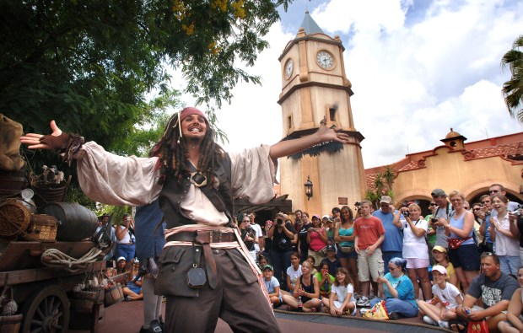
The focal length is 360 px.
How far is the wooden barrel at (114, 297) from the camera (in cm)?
439.5
